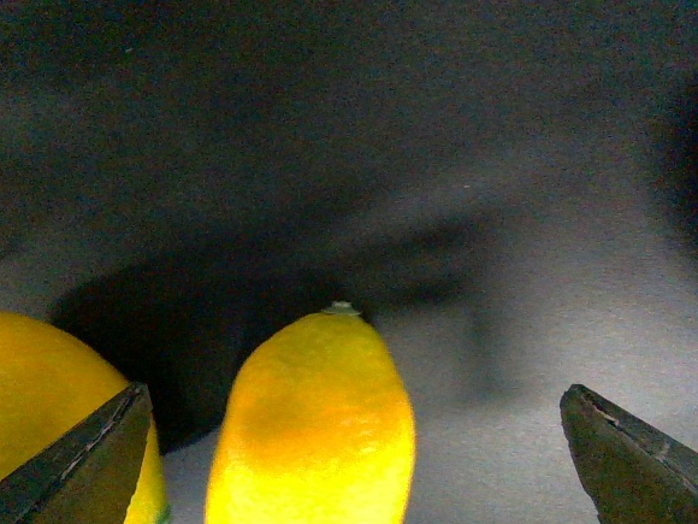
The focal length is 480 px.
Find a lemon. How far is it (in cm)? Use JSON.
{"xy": [311, 476], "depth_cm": 10.4}
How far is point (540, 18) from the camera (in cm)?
14.3
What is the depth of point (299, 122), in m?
0.15
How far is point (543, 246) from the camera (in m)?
0.15
